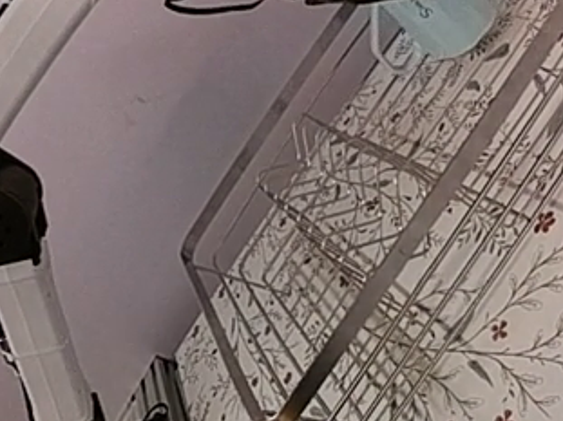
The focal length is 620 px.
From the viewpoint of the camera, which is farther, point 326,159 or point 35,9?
point 326,159

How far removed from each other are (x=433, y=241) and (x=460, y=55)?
8.41 inches

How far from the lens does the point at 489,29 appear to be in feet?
1.75

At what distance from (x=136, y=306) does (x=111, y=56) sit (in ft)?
1.07

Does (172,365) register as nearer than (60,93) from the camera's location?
No

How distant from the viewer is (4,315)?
1.653ft

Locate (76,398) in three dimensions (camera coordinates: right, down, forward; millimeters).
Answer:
(-199, 175, 552)

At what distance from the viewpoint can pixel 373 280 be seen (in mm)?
315

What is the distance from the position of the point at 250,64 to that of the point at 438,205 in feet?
1.61

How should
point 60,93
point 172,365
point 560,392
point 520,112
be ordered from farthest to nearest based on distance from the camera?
point 172,365, point 60,93, point 520,112, point 560,392

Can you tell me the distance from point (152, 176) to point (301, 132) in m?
0.20

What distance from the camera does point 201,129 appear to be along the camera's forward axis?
763 mm

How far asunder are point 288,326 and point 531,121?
0.29 meters

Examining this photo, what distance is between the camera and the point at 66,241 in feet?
2.48

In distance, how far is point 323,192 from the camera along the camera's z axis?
666 millimetres

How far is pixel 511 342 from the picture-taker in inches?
14.06

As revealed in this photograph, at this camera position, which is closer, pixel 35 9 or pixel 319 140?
pixel 35 9

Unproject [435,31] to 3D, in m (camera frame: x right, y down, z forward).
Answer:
(0.132, -0.160, 0.518)

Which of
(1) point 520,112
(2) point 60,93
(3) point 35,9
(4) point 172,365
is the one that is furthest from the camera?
(4) point 172,365

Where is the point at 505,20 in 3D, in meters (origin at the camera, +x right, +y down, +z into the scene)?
(0.208, -0.185, 0.542)

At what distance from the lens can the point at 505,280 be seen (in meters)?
0.39

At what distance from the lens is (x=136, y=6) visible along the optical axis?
2.275ft

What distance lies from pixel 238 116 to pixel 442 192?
491mm
